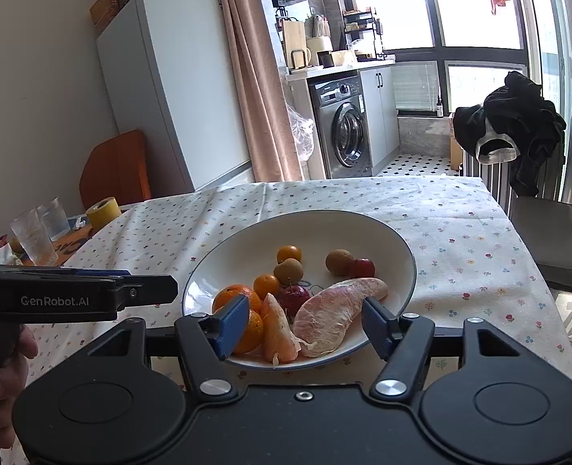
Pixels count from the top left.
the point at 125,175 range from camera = 109.6 cm
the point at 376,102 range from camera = 212.6 cm
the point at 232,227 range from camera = 43.4 cm
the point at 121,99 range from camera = 112.1 cm
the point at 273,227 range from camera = 34.0 cm
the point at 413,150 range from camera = 260.2 cm
